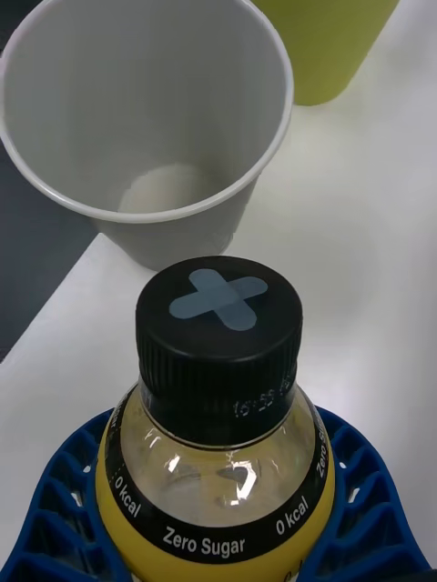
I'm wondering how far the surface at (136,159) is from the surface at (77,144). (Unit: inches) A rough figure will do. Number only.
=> 4
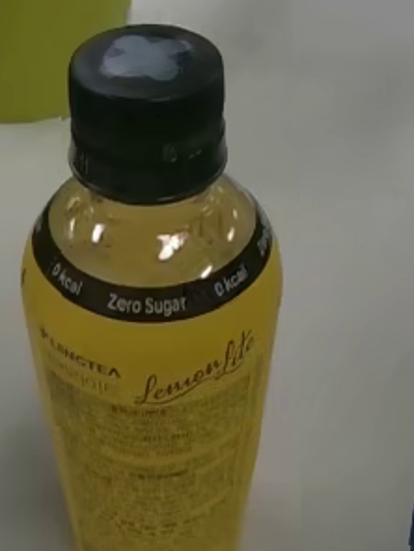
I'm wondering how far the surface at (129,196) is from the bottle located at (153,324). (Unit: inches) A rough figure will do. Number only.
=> 1
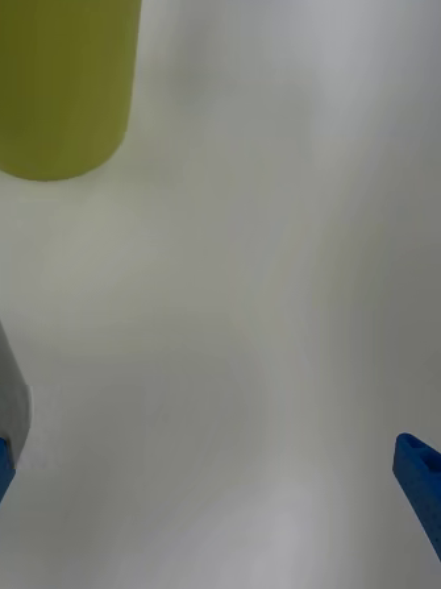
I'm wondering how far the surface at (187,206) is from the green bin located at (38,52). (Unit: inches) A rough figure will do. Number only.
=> 8
